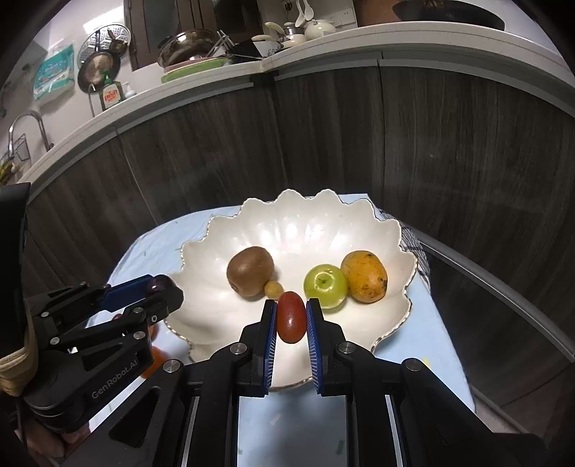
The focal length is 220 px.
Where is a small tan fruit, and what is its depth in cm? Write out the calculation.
Position in the image: (362, 268)
Edge pixels: (347, 282), (385, 269)
Apparent size = sqrt((385 - 347)^2 + (282 - 269)^2) = 40 px
Actual size ≈ 4.3 cm
Distance from the camera = focal length * actual size / apparent size = 220 * 4.3 / 40 = 23.6 cm
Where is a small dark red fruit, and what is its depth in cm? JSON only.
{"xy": [292, 323], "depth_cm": 10.6}
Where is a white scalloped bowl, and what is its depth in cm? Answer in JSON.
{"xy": [302, 232], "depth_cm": 34.3}
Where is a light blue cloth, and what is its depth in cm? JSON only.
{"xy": [292, 427], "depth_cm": 15.5}
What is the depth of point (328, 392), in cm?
6.3
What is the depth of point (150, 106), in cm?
38.5
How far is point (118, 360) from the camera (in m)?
0.065
